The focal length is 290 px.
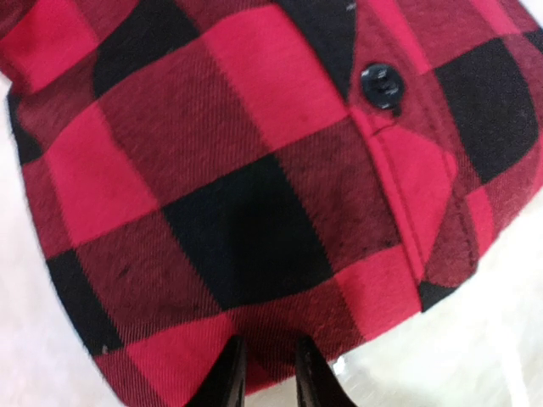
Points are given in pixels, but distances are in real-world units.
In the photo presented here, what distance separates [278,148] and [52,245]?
0.314 ft

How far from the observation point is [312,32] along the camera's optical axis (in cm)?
8.5

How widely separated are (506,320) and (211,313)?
0.144 m

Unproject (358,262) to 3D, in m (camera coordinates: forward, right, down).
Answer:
(0.087, 0.028, 0.020)

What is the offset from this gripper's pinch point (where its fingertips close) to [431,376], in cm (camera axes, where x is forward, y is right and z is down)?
(0.9, 7.4, 3.0)

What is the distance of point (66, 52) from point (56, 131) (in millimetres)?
38

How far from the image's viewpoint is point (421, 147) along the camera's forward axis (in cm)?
8.6

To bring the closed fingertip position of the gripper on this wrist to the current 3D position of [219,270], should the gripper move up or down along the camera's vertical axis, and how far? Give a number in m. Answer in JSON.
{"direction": "up", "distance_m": 0.030}

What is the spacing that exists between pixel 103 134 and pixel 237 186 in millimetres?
54

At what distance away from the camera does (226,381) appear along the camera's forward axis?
64 millimetres

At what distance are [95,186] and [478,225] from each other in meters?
0.139

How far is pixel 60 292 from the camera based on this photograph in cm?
9.1

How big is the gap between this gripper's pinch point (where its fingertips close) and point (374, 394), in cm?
5.7

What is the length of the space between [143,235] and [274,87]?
6.4 cm

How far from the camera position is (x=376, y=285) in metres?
0.087

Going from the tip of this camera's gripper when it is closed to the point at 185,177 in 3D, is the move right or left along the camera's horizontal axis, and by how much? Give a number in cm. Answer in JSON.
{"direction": "left", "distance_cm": 2.7}

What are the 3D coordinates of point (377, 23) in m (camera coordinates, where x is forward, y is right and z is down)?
(0.085, 0.038, -0.063)

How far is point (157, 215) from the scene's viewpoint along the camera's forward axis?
0.296ft

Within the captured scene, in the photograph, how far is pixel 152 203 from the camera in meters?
0.090

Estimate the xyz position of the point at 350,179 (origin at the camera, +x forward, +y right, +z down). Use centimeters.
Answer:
(8.7, 2.5, -0.6)

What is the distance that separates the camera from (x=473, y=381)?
10.1cm

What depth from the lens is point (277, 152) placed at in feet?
0.286
